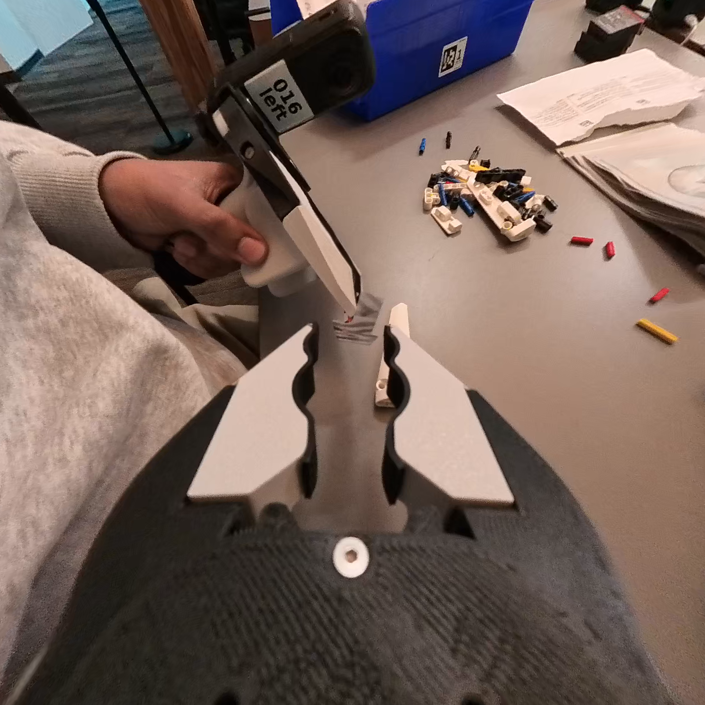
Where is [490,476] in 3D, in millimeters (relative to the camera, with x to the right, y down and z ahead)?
(31, 28, 67)

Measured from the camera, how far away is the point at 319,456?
18.9 cm

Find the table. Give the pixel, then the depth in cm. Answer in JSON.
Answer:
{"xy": [496, 381], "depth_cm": 20.2}

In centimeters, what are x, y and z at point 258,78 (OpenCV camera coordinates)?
(-5.9, -17.2, 18.6)

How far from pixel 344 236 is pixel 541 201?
18.3cm

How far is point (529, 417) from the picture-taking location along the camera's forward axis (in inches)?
7.43

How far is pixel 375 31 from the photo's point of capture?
0.30 meters

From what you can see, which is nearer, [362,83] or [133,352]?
[133,352]

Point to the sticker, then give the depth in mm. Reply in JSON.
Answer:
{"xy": [358, 324], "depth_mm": 170}

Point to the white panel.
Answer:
(399, 320)

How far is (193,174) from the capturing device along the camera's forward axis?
18.4 centimetres

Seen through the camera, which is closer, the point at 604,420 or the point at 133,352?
the point at 133,352

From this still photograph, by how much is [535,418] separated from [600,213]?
0.21 meters

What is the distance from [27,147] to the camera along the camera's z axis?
0.17 metres

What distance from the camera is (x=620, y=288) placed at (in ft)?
0.75

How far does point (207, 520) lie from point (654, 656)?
0.685ft

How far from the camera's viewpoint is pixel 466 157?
32.5 cm

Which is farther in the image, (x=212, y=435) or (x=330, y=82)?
(x=330, y=82)

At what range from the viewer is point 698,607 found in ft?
0.46

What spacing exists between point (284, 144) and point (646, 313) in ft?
1.35
